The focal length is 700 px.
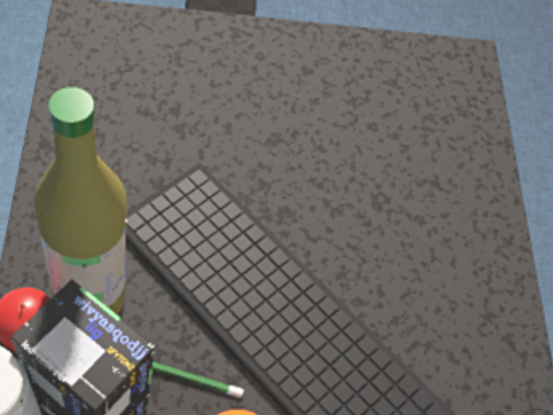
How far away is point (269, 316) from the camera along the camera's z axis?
2.393 feet

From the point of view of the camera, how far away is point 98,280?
618 millimetres

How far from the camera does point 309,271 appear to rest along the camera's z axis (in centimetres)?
77.3

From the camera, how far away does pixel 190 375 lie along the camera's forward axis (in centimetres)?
68.5

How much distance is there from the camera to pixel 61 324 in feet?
1.71

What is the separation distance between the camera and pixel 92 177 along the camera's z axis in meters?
0.52

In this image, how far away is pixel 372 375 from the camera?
0.72m

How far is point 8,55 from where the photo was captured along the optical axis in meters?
2.08

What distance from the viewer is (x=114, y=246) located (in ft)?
1.94
